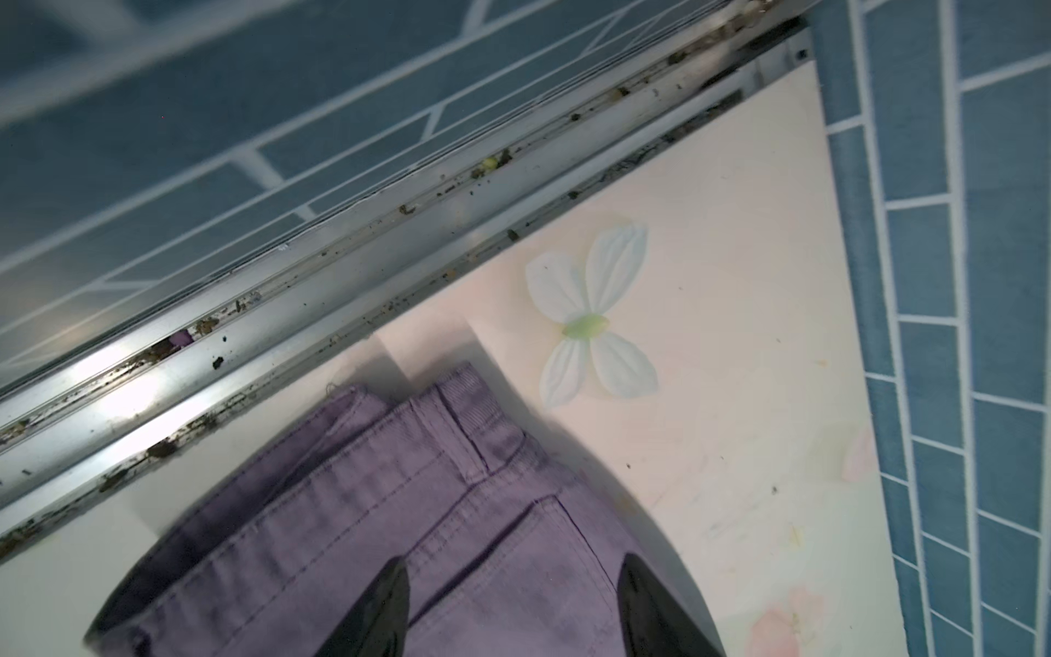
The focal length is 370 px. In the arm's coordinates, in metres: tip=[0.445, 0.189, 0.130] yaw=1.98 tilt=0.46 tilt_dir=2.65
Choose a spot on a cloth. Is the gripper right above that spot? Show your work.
Cloth: pixel (425, 480)
Spot straight below the gripper: (437, 424)
Gap right in the picture ≈ -0.007 m
Gap up in the picture ≈ -0.028 m
Picture right, in the arm's axes = (cos(yaw), sin(yaw)) = (cos(1.98), sin(1.98)) = (-0.398, 0.917)
Picture up, in the arm's axes = (-sin(yaw), cos(yaw)) = (-0.917, -0.398)
Move = gap right * picture right + gap up * picture up = -0.007 * (-0.398, 0.917) + (-0.028) * (-0.917, -0.398) = (0.028, 0.005) m
New position = tip + move = (0.445, 0.189) + (0.028, 0.005) = (0.473, 0.194) m
Length of the move = sqrt(0.028^2 + 0.005^2) = 0.028 m
Lined up (within 0.02 m)? 0.028 >= 0.02, so no
